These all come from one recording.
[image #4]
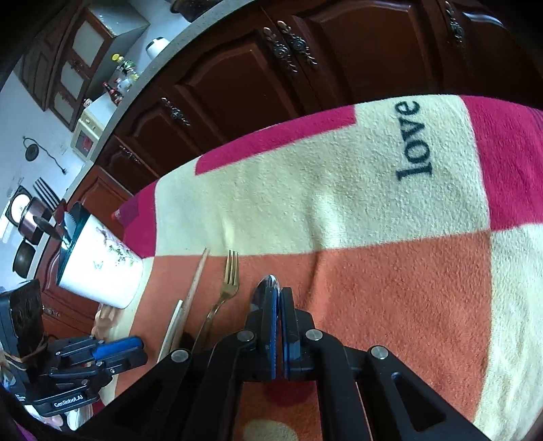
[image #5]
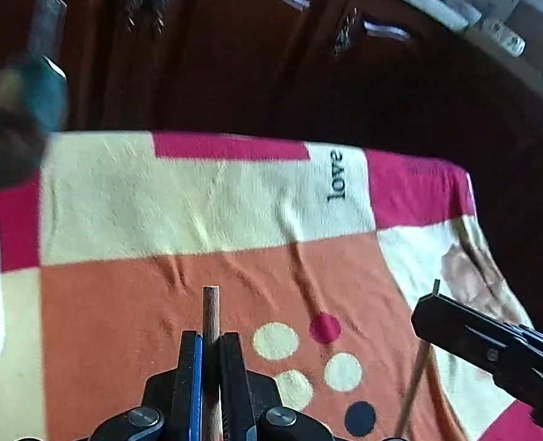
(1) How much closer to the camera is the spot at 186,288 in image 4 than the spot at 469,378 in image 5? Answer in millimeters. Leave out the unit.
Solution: 145
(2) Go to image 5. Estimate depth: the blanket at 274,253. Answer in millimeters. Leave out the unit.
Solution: 347
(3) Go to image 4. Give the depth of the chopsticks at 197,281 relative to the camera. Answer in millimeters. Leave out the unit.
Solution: 187
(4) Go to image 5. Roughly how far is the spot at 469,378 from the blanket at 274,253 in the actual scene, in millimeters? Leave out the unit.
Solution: 250
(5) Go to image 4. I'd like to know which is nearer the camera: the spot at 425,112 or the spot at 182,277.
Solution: spot at 425,112
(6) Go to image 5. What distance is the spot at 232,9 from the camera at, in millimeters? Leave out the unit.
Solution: 630
